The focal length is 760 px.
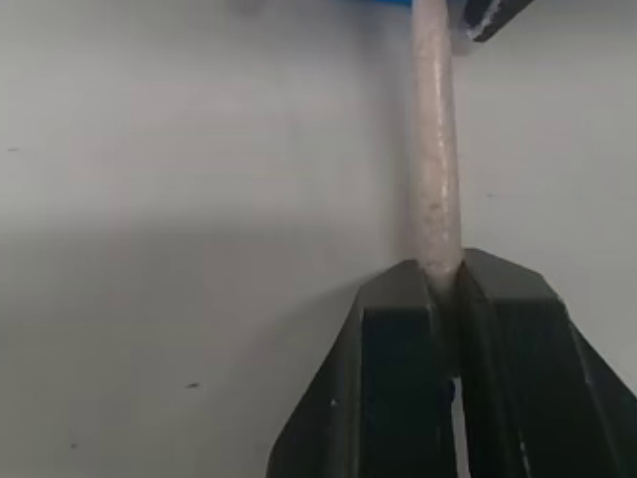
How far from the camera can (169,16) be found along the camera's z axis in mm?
105

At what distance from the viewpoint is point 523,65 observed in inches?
4.32

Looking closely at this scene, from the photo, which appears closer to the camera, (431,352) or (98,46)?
(431,352)

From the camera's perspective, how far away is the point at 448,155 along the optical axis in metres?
0.10

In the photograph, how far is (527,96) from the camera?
109 mm

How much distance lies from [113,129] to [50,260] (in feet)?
0.06

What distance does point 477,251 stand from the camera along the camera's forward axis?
0.10 metres

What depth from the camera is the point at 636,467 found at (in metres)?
0.06

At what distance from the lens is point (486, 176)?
107mm

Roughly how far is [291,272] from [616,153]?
0.171 ft

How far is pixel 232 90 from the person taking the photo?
4.08 inches

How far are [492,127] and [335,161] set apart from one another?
2.4 cm

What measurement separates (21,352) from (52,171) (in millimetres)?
23

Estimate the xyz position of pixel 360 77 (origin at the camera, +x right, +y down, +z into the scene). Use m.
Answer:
(0.006, -0.023, 0.106)

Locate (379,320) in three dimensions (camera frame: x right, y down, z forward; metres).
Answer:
(0.006, 0.008, 0.075)

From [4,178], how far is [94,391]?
0.097ft

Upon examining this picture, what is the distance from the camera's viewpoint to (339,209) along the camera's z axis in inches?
4.03

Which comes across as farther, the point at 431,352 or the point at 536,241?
the point at 536,241

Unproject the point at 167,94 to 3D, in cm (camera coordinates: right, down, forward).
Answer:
(-2.0, -2.0, 10.3)

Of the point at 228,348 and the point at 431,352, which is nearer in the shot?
the point at 431,352

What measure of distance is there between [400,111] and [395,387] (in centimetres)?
5.0
